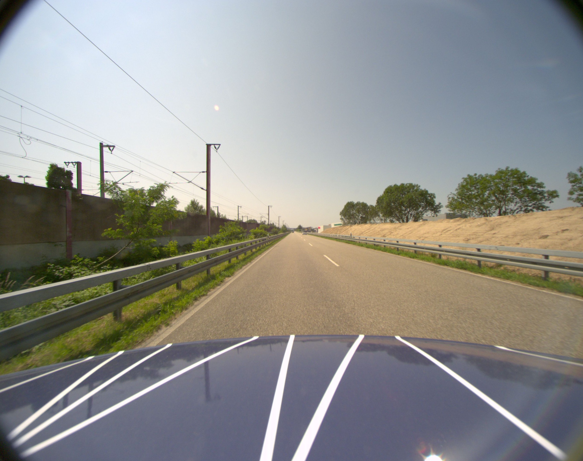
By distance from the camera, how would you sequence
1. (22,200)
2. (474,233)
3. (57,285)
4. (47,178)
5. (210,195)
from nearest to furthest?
(57,285) < (22,200) < (474,233) < (210,195) < (47,178)

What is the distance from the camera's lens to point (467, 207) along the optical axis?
3161 cm

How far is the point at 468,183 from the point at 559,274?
101 ft

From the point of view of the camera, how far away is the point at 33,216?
7761 mm

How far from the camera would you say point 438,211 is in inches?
1592

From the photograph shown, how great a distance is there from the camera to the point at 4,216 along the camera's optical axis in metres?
7.01

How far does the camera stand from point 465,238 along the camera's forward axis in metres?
12.1

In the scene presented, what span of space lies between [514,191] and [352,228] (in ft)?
71.9

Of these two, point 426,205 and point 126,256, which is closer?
point 126,256

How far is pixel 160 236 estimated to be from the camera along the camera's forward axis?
9.23m

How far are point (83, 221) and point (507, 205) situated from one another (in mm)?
37721

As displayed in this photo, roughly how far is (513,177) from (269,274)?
110 ft

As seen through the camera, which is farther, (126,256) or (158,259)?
(158,259)

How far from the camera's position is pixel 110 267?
980cm

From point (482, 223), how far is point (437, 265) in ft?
24.0

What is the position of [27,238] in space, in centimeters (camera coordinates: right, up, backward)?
(-982, -20, -758)

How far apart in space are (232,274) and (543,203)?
3879 cm

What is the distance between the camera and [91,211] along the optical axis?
32.8ft

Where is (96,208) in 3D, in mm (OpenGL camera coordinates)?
(-9822, 1217, -10249)

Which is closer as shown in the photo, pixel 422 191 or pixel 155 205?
pixel 155 205

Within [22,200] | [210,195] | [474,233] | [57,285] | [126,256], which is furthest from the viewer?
[210,195]

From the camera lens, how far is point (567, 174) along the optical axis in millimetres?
17011

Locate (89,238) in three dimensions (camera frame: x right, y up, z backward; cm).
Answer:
(-983, -27, -991)
